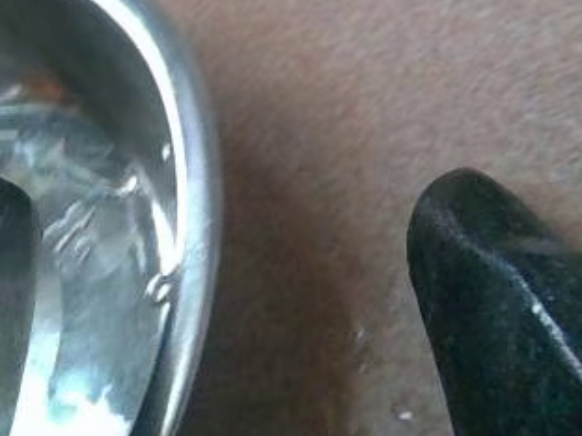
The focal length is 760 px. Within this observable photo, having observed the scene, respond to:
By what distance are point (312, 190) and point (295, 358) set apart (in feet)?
0.09

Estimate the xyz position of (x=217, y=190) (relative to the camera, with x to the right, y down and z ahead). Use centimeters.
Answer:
(-0.9, -0.3, 8.9)

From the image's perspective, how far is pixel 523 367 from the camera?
74 millimetres

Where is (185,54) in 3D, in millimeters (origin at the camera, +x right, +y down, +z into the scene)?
(-15, -23, 102)

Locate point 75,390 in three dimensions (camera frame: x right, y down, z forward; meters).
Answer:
(-0.037, 0.030, 0.127)

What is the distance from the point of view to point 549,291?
7.3 centimetres

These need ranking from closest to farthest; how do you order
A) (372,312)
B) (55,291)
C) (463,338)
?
(463,338)
(372,312)
(55,291)

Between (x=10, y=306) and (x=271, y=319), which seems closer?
(x=10, y=306)

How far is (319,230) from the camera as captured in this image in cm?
11.6

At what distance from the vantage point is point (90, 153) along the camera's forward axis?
0.14m

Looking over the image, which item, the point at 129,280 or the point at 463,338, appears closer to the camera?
the point at 463,338

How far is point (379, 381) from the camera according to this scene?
0.10 metres

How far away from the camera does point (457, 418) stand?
0.294 feet

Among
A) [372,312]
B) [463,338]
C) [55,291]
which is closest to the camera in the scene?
[463,338]

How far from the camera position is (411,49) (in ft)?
0.40

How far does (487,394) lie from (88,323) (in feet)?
0.24

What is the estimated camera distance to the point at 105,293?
128mm

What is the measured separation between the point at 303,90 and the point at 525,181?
0.04 m

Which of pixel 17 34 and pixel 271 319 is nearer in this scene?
pixel 271 319

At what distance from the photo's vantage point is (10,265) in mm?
90
